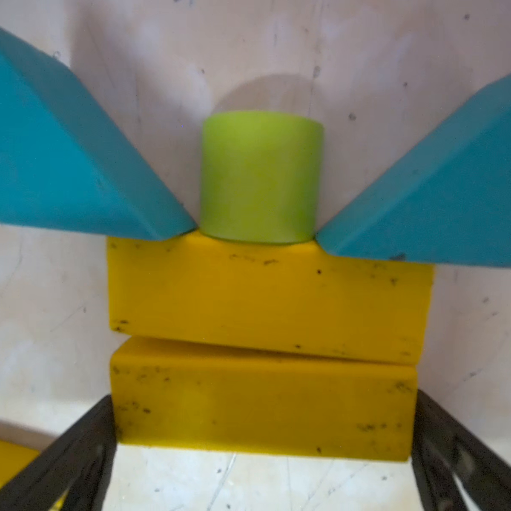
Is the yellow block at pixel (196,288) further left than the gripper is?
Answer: Yes
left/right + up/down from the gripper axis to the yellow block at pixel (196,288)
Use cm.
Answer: In the tool frame, pointing the fingers straight at the yellow block at pixel (196,288) calls for a shift of 1.8 cm to the left and 4.3 cm up.
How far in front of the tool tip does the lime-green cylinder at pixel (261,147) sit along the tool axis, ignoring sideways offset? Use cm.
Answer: For the fingertips to be even with the lime-green cylinder at pixel (261,147), the arm must advance 1.3 cm.
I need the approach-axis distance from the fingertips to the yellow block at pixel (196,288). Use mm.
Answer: Along the gripper's pointing direction, the yellow block at pixel (196,288) lies ahead of the fingertips by 6 mm.
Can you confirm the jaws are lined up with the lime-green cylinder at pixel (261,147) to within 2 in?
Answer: No
